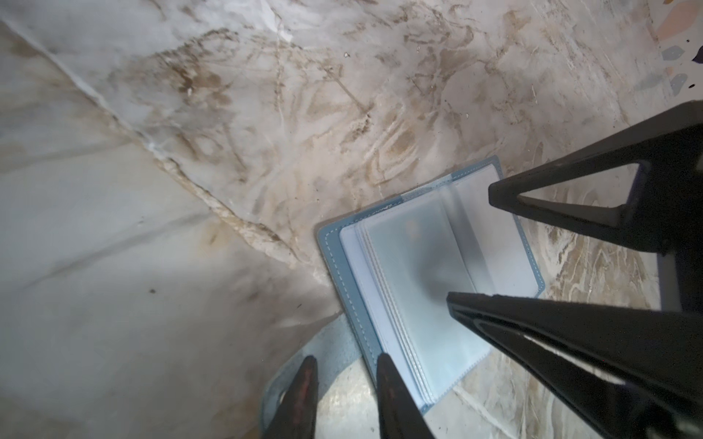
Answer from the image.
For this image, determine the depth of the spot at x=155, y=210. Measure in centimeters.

9.9 centimeters.

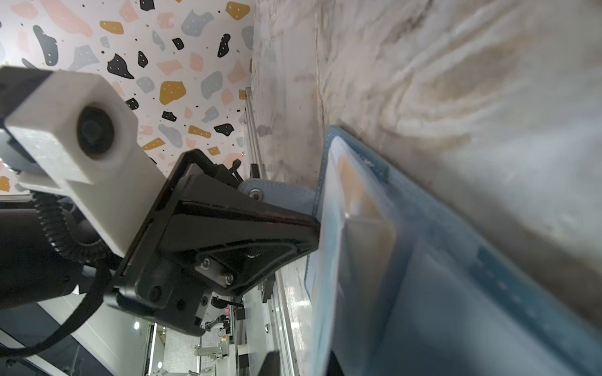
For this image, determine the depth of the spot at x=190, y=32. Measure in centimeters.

51.5 centimeters.

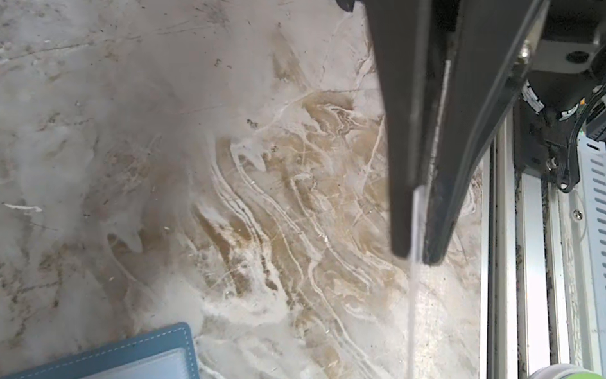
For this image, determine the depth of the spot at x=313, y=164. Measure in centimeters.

34.6 centimeters.

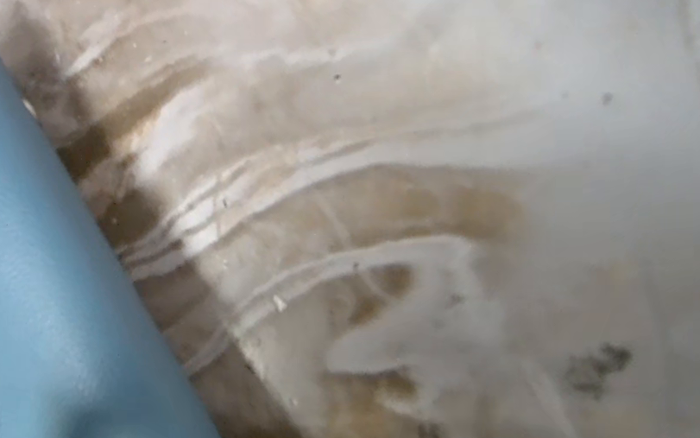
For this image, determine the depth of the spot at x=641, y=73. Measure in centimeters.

9.4 centimeters.

